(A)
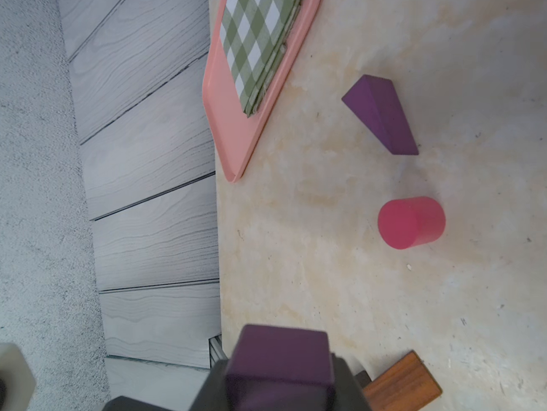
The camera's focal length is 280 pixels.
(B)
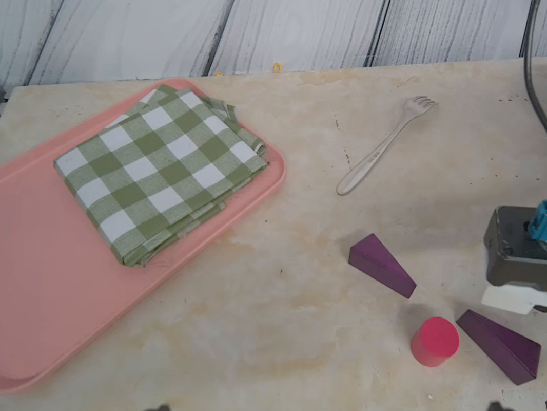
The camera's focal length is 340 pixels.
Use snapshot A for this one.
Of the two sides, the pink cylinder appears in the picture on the right.
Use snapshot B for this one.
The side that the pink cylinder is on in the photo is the right.
